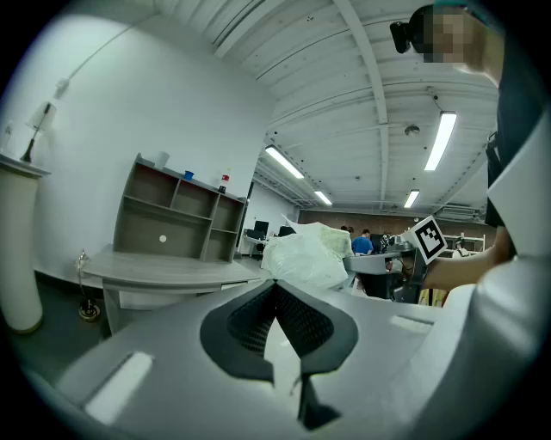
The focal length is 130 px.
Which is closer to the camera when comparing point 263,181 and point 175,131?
point 175,131

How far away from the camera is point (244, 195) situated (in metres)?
1.291

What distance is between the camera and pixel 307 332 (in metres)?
0.064

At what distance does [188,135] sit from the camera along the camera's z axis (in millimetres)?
818

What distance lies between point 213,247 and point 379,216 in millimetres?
5531

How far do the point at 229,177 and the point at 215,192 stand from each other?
270 millimetres

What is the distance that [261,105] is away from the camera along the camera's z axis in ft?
4.325

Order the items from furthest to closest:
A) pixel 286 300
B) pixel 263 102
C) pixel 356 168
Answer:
pixel 356 168, pixel 263 102, pixel 286 300

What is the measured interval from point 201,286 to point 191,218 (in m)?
0.543

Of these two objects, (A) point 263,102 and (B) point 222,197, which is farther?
(A) point 263,102

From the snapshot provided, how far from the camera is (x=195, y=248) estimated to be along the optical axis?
954 mm

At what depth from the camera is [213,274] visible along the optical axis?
763 millimetres

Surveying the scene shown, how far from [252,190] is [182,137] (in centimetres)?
339.8

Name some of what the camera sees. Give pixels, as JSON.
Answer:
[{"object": "pack", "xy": [301, 253]}]

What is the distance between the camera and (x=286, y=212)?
4991mm

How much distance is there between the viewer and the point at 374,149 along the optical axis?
1.995m

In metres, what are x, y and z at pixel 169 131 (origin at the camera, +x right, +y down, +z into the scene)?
(-0.797, -0.653, 0.698)

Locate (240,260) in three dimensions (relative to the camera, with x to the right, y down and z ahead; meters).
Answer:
(-1.004, 1.224, 3.533)
